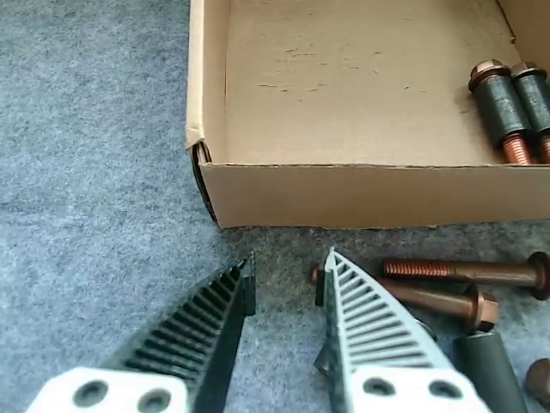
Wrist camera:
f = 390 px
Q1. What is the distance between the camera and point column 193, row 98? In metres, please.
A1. Point column 193, row 98 sits about 0.126 metres away.

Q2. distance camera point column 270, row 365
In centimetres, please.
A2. Somewhere near 15.3 centimetres.

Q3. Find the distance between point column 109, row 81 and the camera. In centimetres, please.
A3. Roughly 21.9 centimetres from the viewpoint.

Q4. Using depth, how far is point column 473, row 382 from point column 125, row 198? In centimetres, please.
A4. About 16.5 centimetres.

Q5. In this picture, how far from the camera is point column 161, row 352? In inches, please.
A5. Its depth is about 3.4 inches.

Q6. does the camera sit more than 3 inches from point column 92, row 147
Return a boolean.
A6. True

